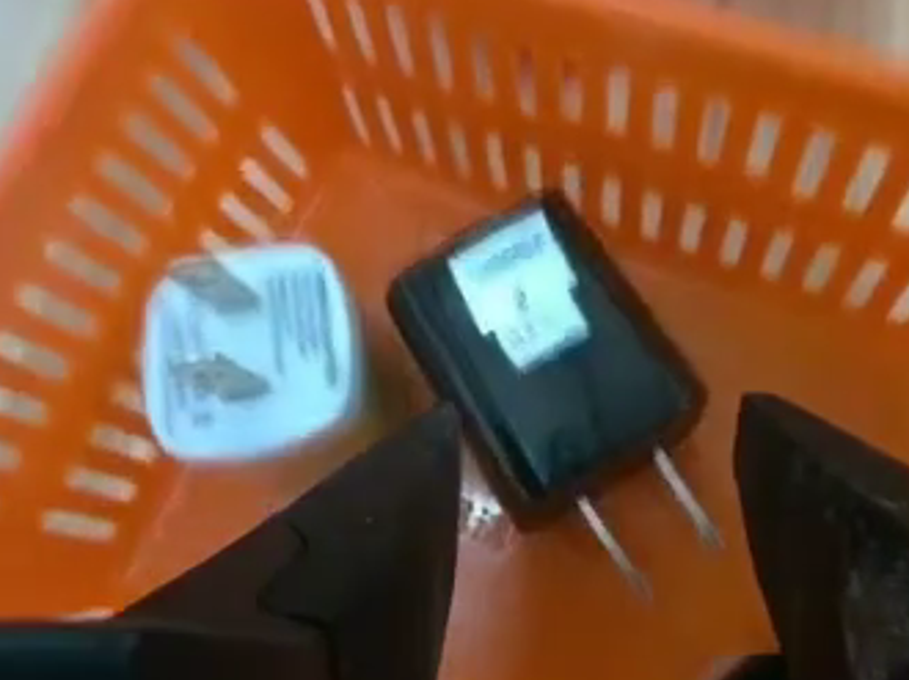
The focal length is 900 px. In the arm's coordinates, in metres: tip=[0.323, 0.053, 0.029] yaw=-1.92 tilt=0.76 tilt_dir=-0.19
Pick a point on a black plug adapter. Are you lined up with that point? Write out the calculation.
Black plug adapter: at (544, 359)
Where the gripper would land if it went straight down: (616, 454)
Gap right in the image: about -0.009 m
Gap up in the image: about 0.014 m
Image right, in the arm's axes = (cos(yaw), sin(yaw)) = (cos(-1.92), sin(-1.92)) = (-0.342, -0.940)
Image up, in the arm's axes = (-sin(yaw), cos(yaw)) = (0.940, -0.342)
Move = gap right * image right + gap up * image up = -0.009 * (-0.342, -0.940) + 0.014 * (0.940, -0.342) = (0.016, 0.004) m
Goal = tip + move = (0.323, 0.053) + (0.016, 0.004) = (0.339, 0.057) m
Length of the move = sqrt(0.016^2 + 0.004^2) = 0.016 m
Lined up (within 0.02 m)? 0.016 < 0.02, so yes
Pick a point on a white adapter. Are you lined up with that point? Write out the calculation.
White adapter: at (249, 353)
Where the gripper would land if it went straight down: (616, 454)
Gap right in the image: about -0.051 m
Gap up in the image: about 0.015 m
Image right, in the arm's axes = (cos(yaw), sin(yaw)) = (cos(-1.92), sin(-1.92)) = (-0.342, -0.940)
Image up, in the arm's axes = (-sin(yaw), cos(yaw)) = (0.940, -0.342)
Move = gap right * image right + gap up * image up = -0.051 * (-0.342, -0.940) + 0.015 * (0.940, -0.342) = (0.032, 0.043) m
Goal = tip + move = (0.323, 0.053) + (0.032, 0.043) = (0.355, 0.096) m
Length of the move = sqrt(0.032^2 + 0.043^2) = 0.054 m
Lined up (within 0.02 m)? 0.054 >= 0.02, so no
